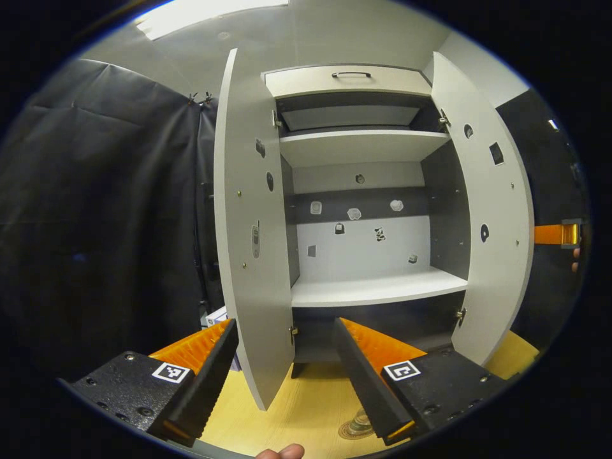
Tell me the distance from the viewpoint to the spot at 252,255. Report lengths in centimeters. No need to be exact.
25 cm

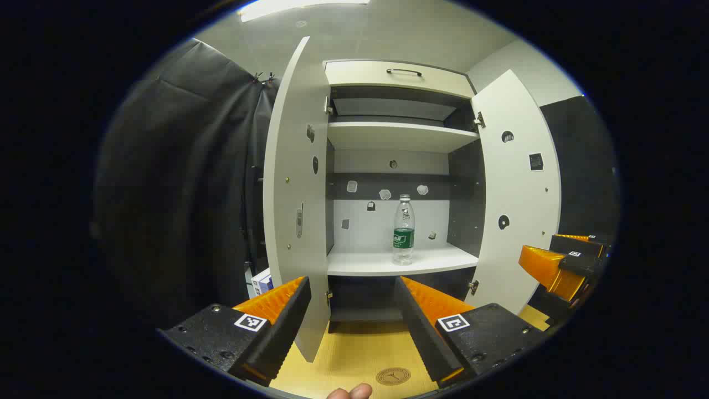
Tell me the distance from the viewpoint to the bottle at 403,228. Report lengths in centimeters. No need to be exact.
47 cm

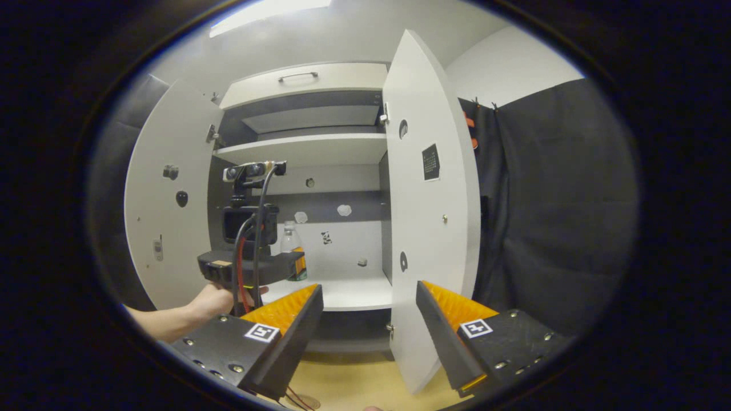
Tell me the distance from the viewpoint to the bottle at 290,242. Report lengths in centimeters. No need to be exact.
64 cm

